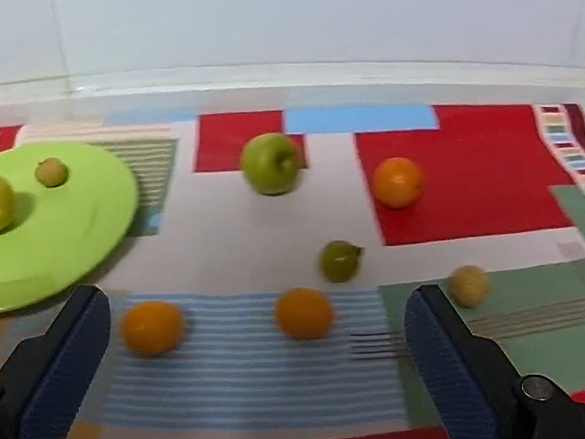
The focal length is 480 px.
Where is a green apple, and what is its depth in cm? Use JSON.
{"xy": [270, 162], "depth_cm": 38.0}
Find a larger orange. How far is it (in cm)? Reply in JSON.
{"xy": [398, 180], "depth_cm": 36.3}
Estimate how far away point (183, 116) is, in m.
0.488
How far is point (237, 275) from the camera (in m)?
0.325
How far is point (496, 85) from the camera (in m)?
0.483
